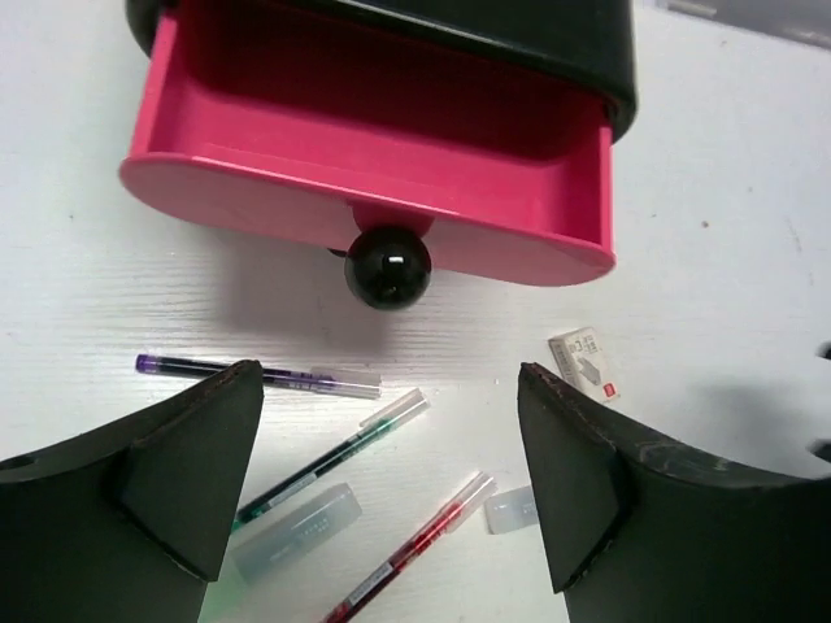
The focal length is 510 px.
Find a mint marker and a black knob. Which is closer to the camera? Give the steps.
Mint marker: at (396, 414), depth ~ 32.6 cm
Black knob: at (387, 260), depth ~ 17.0 cm
Comparison: 17.0 < 32.6
Closer to the camera: black knob
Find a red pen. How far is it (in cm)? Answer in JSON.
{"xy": [481, 487], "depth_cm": 33.4}
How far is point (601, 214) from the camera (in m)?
0.20
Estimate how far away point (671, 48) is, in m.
0.48
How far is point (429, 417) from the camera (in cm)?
33.4
